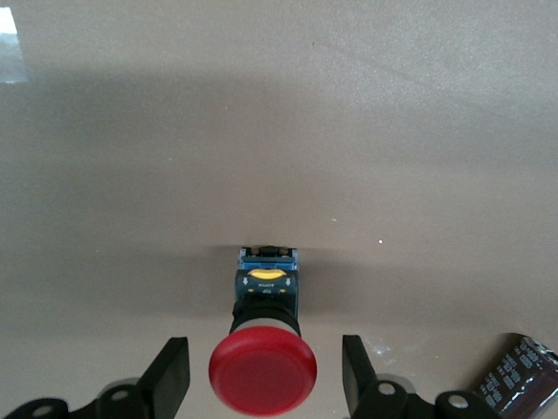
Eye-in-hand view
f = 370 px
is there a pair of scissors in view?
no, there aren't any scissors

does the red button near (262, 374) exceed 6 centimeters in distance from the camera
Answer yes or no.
yes

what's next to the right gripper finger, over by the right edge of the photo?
a dark item with pale printed text

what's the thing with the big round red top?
it's a push button, like an emergency stop switch.

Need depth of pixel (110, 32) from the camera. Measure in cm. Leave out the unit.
16.2

